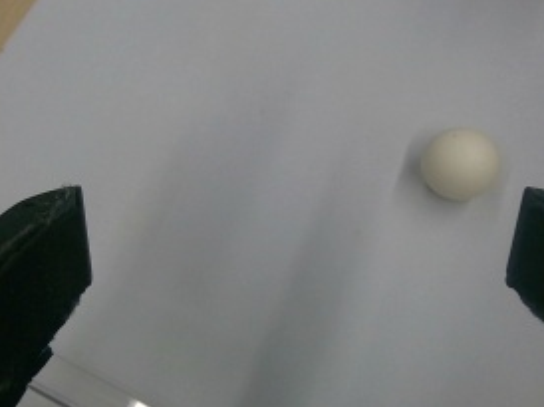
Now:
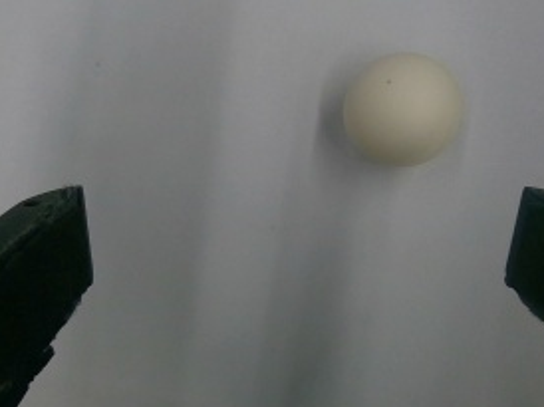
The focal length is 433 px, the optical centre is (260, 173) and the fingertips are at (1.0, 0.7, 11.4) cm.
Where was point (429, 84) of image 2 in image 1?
[479, 144]
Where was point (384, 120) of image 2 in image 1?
[446, 162]
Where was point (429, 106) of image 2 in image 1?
[478, 158]
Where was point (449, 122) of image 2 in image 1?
[491, 172]
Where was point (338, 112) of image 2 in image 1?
[417, 165]
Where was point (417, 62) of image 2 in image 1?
[472, 132]
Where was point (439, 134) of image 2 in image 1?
[484, 179]
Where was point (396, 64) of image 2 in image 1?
[457, 130]
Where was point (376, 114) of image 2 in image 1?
[440, 158]
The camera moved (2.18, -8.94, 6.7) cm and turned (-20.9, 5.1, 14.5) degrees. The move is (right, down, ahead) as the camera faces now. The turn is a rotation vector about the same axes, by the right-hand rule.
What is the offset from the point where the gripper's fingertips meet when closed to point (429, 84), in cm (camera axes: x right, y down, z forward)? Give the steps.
In image 1: (479, 144)
Lens distortion: small
Corrected for the turn = (479, 144) rotated by (20.9, -5.1, -14.5) degrees = (419, -76)
Parallax in y = -76 - 84 = -160 px
Pixels from centre = -76 - 173 = -249 px
Depth = (focal length * move down - pixels from centre * move ahead) / parallax = (433 * (-8.94) - (-249) * 6.7) / (-160) = (-3871.02 - (-1668.3)) / (-160) = -2202.72 / (-160) = 13.8 cm
Right of the camera = (x - centre x) * depth / focal length = (429 - 260) * 13.8 / 433 = 5.4 cm
Down from the camera = (y - centre y) * depth / focal length = (84 - 173) * 13.8 / 433 = -2.8 cm
Offset = (right, down, depth) - fingertips = (5.4, -2.8, 13.8) - (1.0, 0.7, 11.4) = (4.4, -3.5, 2.4) cm
If I closed now, would that point be between the fingertips? no
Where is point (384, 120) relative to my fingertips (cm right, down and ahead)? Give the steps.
In image 1: (446, 162)
Lens distortion: small
Corrected for the turn = (446, 162) rotated by (20.9, -5.1, -14.5) degrees = (388, -47)
Parallax in y = -47 - 120 = -167 px
Pixels from centre = -47 - 173 = -220 px
Depth = (focal length * move down - pixels from centre * move ahead) / parallax = (433 * (-8.94) - (-220) * 6.7) / (-167) = (-3871.02 - (-1474)) / (-167) = -2397.02 / (-167) = 14.4 cm
Right of the camera = (x - centre x) * depth / focal length = (384 - 260) * 14.4 / 433 = 4.1 cm
Down from the camera = (y - centre y) * depth / focal length = (120 - 173) * 14.4 / 433 = -1.8 cm
Offset = (right, down, depth) - fingertips = (4.1, -1.8, 14.4) - (1.0, 0.7, 11.4) = (3.1, -2.5, 3.0) cm
If I closed now, would that point be between the fingertips? no
